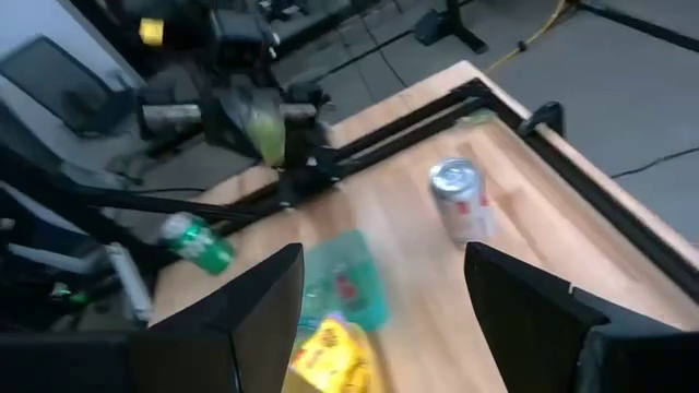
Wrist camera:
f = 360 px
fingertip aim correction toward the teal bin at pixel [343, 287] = 0.030m to the left; 0.255m down
